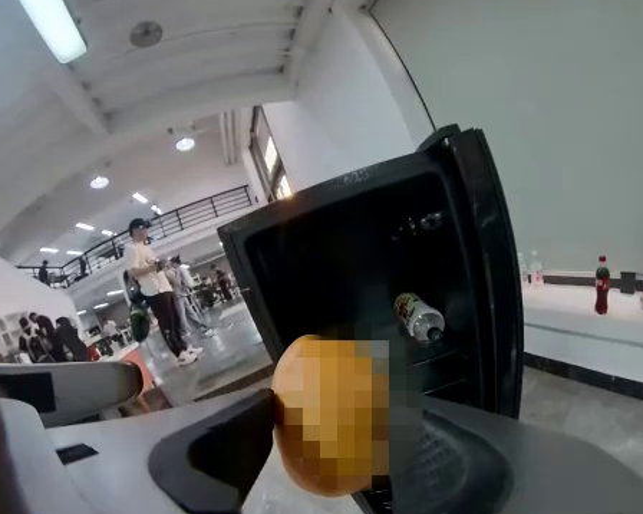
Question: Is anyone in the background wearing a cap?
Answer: Yes, the person standing on the left in a light top has a dark cap on.

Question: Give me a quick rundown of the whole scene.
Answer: A gripper is holding a rounded orange item in front of an open black compartment with a bottle inside. Behind it is a large bright indoor hall with people on the left and an upper level with a railing. More bottles stand on a white ledge to the right.

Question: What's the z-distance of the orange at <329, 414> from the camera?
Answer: 3 in

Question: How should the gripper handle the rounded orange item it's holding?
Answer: Keep a gentle, steady grip so it isn't squashed or dropped.

